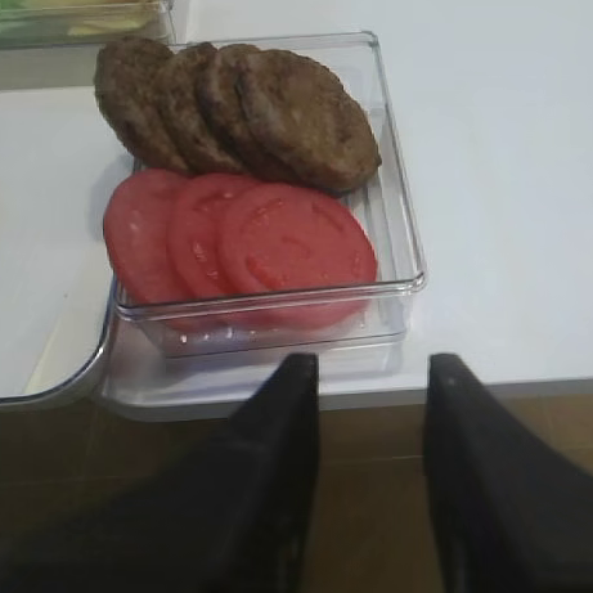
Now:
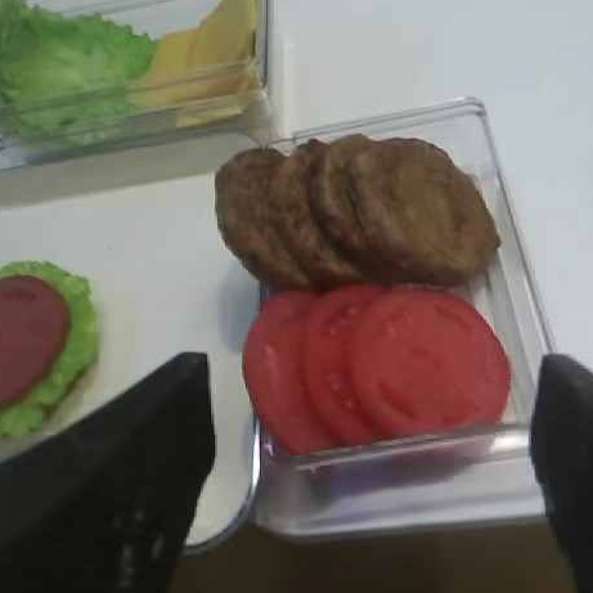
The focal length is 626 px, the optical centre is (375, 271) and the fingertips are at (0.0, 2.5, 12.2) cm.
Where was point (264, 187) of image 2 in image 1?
[150, 73]
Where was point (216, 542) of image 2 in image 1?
[52, 399]
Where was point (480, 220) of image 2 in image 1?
[364, 140]
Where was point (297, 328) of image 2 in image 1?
[168, 201]
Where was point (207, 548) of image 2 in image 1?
[41, 404]
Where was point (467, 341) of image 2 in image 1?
[340, 239]
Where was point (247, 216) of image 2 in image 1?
[127, 89]
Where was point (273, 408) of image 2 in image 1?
[132, 264]
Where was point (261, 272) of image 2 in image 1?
[137, 147]
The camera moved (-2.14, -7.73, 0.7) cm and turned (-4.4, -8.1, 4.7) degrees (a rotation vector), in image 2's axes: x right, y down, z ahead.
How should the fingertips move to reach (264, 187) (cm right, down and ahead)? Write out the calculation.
In image 1: (150, 73)
Lens distortion: small
With the camera's turn undone = (150, 73) rotated by (4.4, 8.1, -4.7) degrees = (224, 44)
Parallax in y = 44 - 187 = -143 px
Pixels from centre = 44 - 271 = -227 px
Depth = (focal length * move down - pixels from centre * move ahead) / parallax = (626 * (-7.73) - (-227) * 0.7) / (-143) = (-4838.98 - (-158.9)) / (-143) = -4680.08 / (-143) = 32.7 cm
Right of the camera = (x - centre x) * depth / focal length = (264 - 375) * 32.7 / 626 = -5.8 cm
Down from the camera = (y - centre y) * depth / focal length = (187 - 271) * 32.7 / 626 = -4.4 cm
Offset = (right, down, depth) - fingertips = (-5.8, -4.4, 32.7) - (0.0, 2.5, 12.2) = (-5.8, -6.9, 20.5) cm
If I closed now, would that point be between the fingertips? no
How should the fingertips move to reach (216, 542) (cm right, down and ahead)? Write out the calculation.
In image 1: (52, 399)
Lens distortion: small
With the camera's turn undone = (52, 399) rotated by (4.4, 8.1, -4.7) degrees = (169, 364)
Parallax in y = 364 - 542 = -178 px
Pixels from centre = 364 - 271 = 93 px
Depth = (focal length * move down - pixels from centre * move ahead) / parallax = (626 * (-7.73) - 93 * 0.7) / (-178) = (-4838.98 - 65.1) / (-178) = -4904.08 / (-178) = 27.6 cm
Right of the camera ≈ -6.9 cm
Down from the camera ≈ 11.8 cm
Offset = (right, down, depth) - fingertips = (-6.9, 11.8, 27.6) - (0.0, 2.5, 12.2) = (-6.9, 9.3, 15.4) cm
If I closed now, would that point be between the fingertips? no
